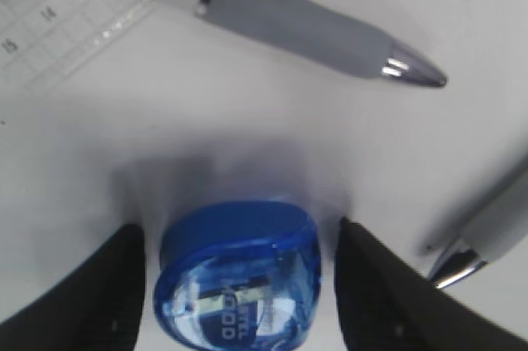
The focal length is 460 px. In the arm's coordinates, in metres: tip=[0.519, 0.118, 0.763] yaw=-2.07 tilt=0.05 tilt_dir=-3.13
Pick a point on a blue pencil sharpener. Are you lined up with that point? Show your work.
Blue pencil sharpener: pixel (237, 290)
Spot straight below the gripper: (240, 255)
Offset right in the picture ≈ -0.002 m
Offset up in the picture ≈ 0.006 m (as if seen from straight overhead; perspective puts the point's pixel below the landing spot)
Picture right, in the arm's axes = (cos(yaw), sin(yaw)) = (cos(-2.07), sin(-2.07)) = (-0.479, -0.878)
Picture up, in the arm's axes = (-sin(yaw), cos(yaw)) = (0.878, -0.479)
Move = offset right * picture right + offset up * picture up = -0.002 * (-0.479, -0.878) + 0.006 * (0.878, -0.479) = (0.006, -0.001) m
Target = tip + move = (0.519, 0.118) + (0.006, -0.001) = (0.525, 0.117) m
Length of the move = sqrt(0.006^2 + (-0.001)^2) = 0.006 m
Lined up (within 0.02 m)? 0.006 < 0.02, so yes
